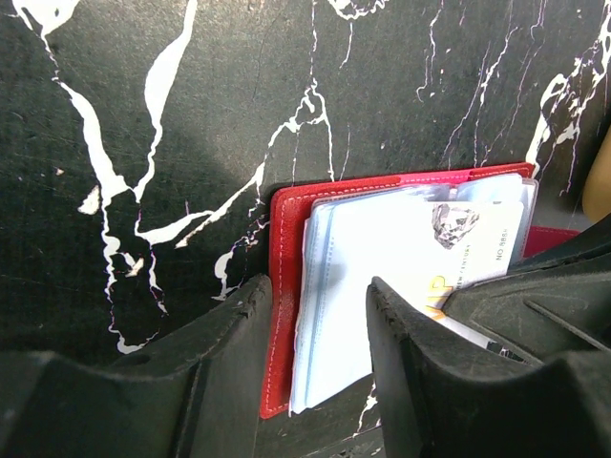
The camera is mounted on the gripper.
<question>Looking at this photo, is pixel column 166, row 30 farther from the camera than pixel column 261, row 230? Yes or no?</question>
<answer>no</answer>
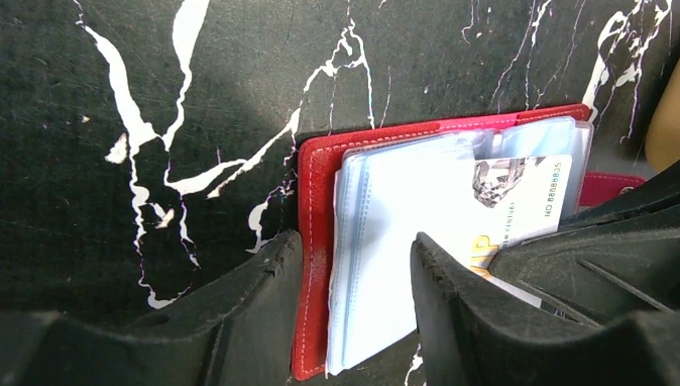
<question>Looking at this photo, is pixel column 10, row 189 farther from the camera than pixel column 482, row 122? Yes or no?</question>
<answer>no</answer>
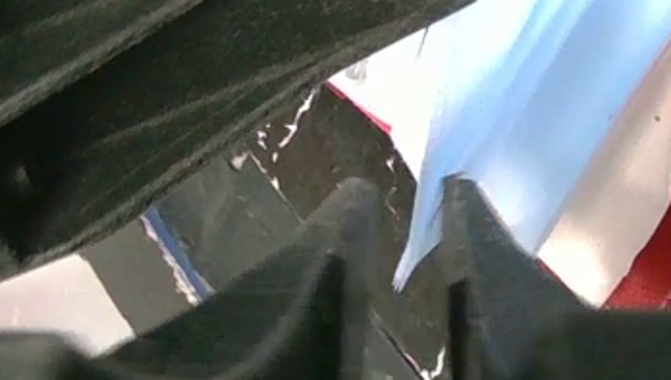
<question>Looking at this photo, is pixel column 186, row 8 farther from the camera than pixel column 313, row 190? Yes or no?</question>
<answer>no</answer>
